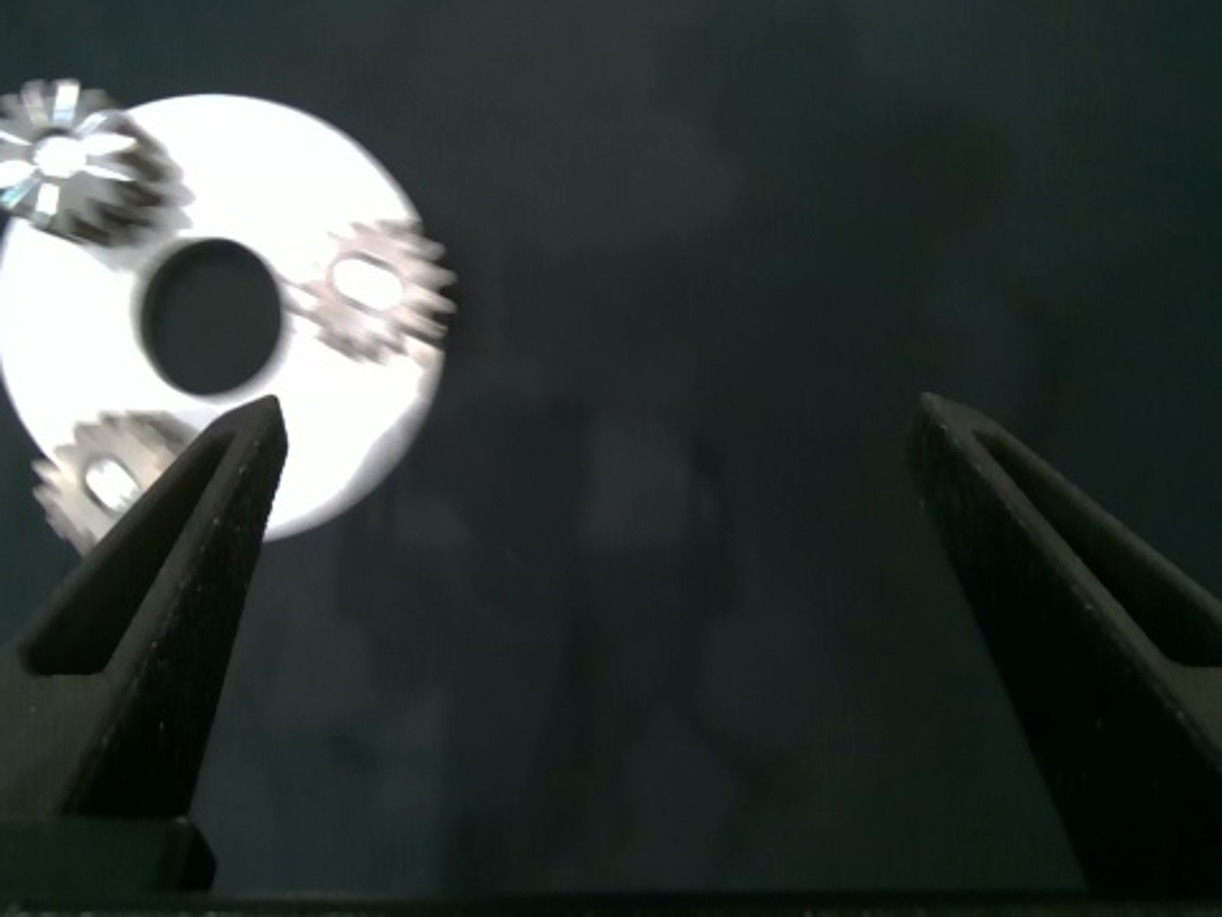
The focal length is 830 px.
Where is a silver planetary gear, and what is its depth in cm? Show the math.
Location: (82, 174)
Endpoints: (44, 227), (104, 95)
Size in pixels = sqrt((104 - 44)^2 + (227 - 95)^2) = 145 px
True size: about 4.0 cm
Depth = focal length * true size / size in pixels = 830 * 4.0 / 145 = 22.9 cm
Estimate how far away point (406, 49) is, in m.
0.253
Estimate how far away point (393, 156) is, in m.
0.256
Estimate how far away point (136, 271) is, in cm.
25.2
